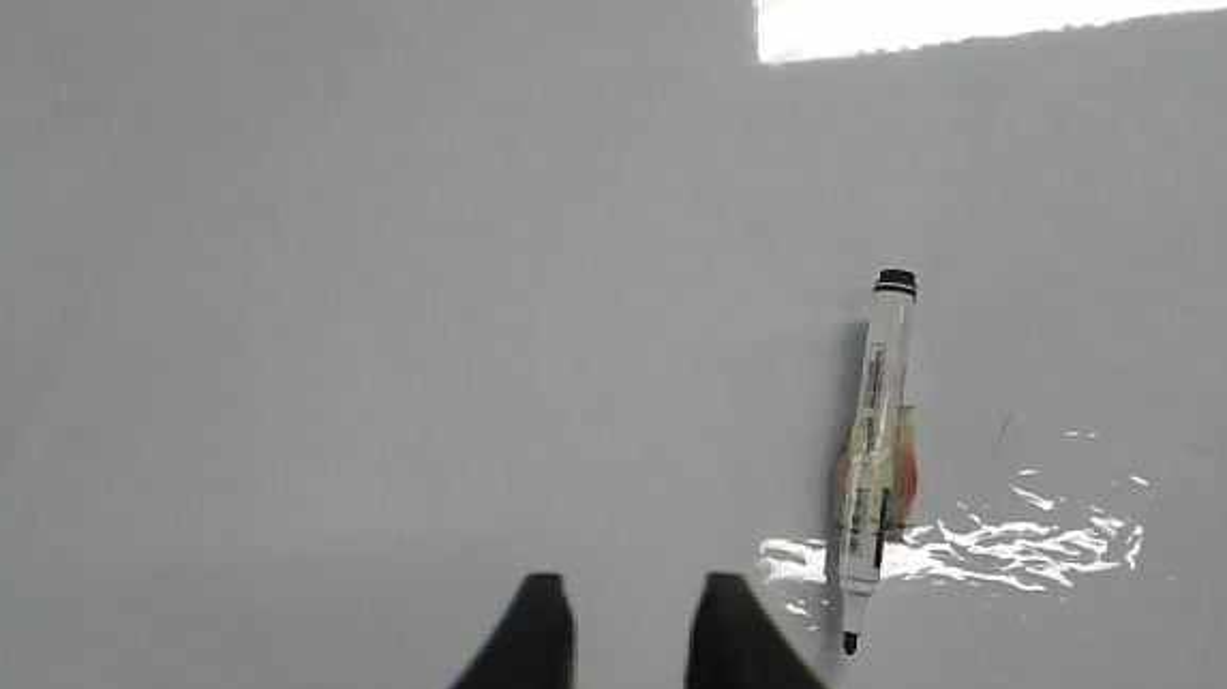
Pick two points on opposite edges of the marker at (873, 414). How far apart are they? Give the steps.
Physical span ≈ 13.6 cm
Opposite edges: (849, 653), (889, 270)
Apparent span = √((889 − 849)² + (653 − 270)²) = 385 px
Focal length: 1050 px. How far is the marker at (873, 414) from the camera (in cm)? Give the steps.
Distance from the camera = focal length × physical span ÷ apparent span = 1050 × 13.6 ÷ 385 = 37.1 cm
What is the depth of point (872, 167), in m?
0.419
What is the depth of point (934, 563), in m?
0.387
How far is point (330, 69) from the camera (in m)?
0.437
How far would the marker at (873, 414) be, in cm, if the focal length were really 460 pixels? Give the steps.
Distance from the camera = focal length × physical span ÷ apparent span = 460 × 13.6 ÷ 385 = 16.2 cm
